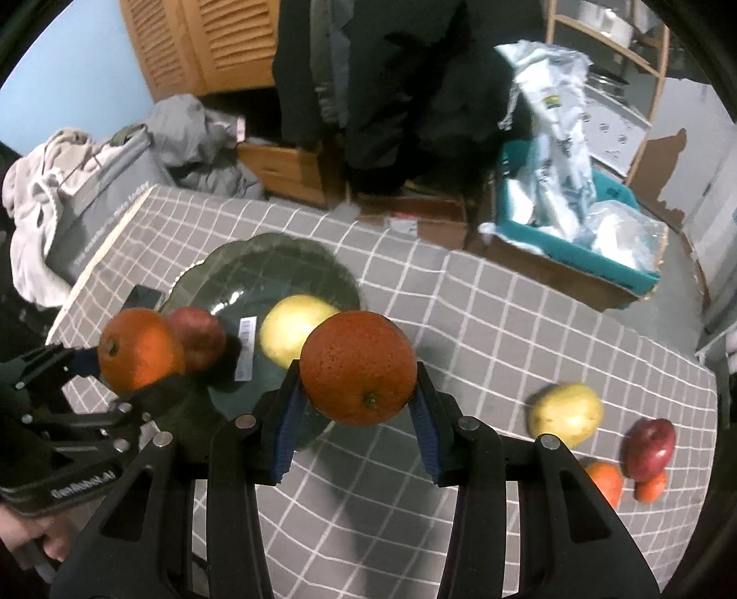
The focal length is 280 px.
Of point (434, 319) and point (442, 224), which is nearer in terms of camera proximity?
point (434, 319)

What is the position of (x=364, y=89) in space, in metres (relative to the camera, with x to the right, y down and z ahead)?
(0.013, -0.329, 0.361)

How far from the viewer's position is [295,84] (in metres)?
0.436

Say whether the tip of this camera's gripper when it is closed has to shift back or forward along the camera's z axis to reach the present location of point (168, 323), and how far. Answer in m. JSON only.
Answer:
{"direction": "forward", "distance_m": 0.021}

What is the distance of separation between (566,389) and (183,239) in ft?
1.695

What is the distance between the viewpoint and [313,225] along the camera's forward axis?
340 mm

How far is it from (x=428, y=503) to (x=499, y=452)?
0.187m

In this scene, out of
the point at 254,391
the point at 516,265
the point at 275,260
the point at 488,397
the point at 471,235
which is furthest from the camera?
the point at 471,235

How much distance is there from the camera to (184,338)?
0.232m

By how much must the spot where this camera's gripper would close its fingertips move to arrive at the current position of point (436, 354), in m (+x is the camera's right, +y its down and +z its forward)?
(0.071, 0.014, 0.117)

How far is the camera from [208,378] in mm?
267

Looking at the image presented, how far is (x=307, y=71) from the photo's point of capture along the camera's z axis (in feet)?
1.323

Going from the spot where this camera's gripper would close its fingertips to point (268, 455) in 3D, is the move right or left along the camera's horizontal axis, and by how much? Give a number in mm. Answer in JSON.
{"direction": "left", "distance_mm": 24}

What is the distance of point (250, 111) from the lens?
0.782 metres

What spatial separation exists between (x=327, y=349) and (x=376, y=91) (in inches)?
17.09

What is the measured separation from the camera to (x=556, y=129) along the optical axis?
28.6cm

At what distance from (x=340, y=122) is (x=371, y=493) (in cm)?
56.4

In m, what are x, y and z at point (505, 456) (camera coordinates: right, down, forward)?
(0.041, 0.044, 0.062)

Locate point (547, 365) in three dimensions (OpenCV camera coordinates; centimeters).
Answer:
(19.9, 7.0, 24.2)

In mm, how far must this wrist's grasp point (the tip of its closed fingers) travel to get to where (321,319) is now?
102

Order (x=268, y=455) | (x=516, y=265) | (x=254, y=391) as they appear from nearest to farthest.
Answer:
1. (x=268, y=455)
2. (x=254, y=391)
3. (x=516, y=265)

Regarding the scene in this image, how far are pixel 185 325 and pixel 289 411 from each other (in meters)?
0.208

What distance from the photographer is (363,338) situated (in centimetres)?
9.4

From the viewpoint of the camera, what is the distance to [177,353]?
143mm

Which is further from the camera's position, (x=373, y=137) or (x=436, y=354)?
(x=373, y=137)

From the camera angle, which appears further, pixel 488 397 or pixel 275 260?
pixel 275 260

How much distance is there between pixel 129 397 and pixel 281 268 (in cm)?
23.4
